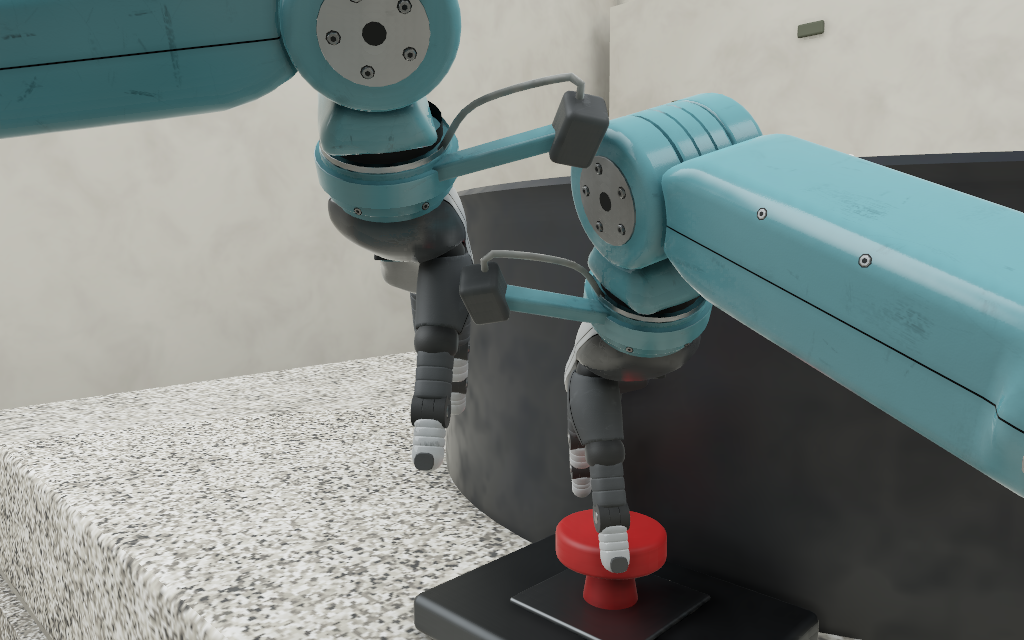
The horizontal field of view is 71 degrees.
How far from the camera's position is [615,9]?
8.726 feet

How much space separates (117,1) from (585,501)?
1.437 feet

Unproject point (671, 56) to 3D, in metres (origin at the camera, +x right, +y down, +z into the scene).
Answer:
(0.554, -0.916, 2.515)

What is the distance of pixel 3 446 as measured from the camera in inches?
35.71

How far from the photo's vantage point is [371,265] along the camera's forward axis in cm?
212.0

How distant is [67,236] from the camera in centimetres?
155.7

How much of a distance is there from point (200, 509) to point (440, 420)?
0.444m

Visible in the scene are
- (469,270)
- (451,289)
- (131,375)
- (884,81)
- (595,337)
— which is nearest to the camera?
(469,270)

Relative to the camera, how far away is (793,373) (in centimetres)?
45.4

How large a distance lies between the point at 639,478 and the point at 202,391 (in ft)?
3.105

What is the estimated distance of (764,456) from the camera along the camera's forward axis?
467 millimetres

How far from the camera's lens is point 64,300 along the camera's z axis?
1.561 m

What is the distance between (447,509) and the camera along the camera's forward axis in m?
0.681

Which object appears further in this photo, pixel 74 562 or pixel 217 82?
pixel 74 562

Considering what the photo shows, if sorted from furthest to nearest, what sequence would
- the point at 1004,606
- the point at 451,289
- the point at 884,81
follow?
the point at 884,81 > the point at 1004,606 > the point at 451,289

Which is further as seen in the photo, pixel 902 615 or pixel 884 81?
pixel 884 81

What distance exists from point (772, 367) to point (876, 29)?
6.586 feet

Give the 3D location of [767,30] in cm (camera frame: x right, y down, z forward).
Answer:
(80.2, -90.9, 227.3)

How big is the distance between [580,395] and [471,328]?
0.281m

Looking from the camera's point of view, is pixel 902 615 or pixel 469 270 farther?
pixel 902 615

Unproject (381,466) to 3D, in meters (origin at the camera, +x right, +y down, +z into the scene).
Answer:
(-0.147, 0.165, 0.813)

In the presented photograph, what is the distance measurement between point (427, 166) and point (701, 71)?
2.361m

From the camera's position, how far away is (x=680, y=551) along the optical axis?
0.504 meters
